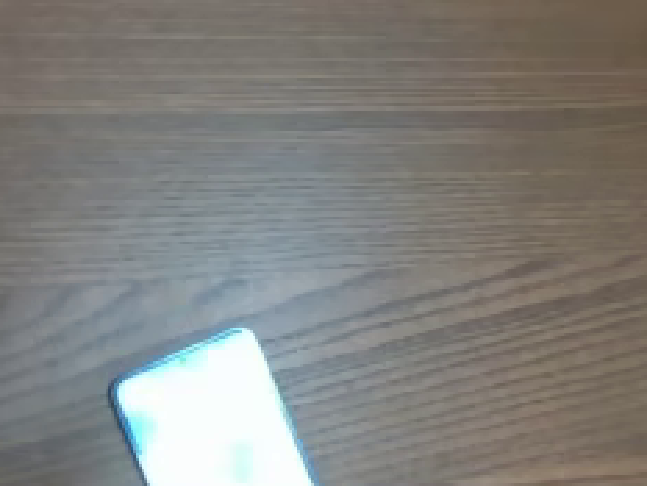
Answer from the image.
What depth would a depth sensor at the camera report for the surface at (31, 195)? Roughly is fine. Answer in a sentence.
The depth of the surface at (31, 195) is 462 millimetres.
Estimate the distance that separates the surface at (68, 209) and the surface at (165, 406). Roughly is fine. Answer in a sentence.
Taking depth into account, the surface at (68, 209) and the surface at (165, 406) are 111 millimetres apart.
How far from the camera would you say the surface at (165, 406) is? Roughly is fine. Answer in a sentence.
The surface at (165, 406) is at a depth of 452 millimetres.
Length of the straight line joining the surface at (87, 120) and the surface at (154, 395)? Roughly is fine. Answer in a sentence.
A straight line from the surface at (87, 120) to the surface at (154, 395) would be 146 millimetres long.
Judging from the image, how far is the surface at (606, 392) from the surface at (31, 195)? Roughly is fine. Answer in a sentence.
The distance from the surface at (606, 392) to the surface at (31, 195) is 344 millimetres.
Guess how far the surface at (87, 120) is from the lens. Roughly is fine. Answer in a sentence.
The camera's distance to the surface at (87, 120) comes out to 478 millimetres.
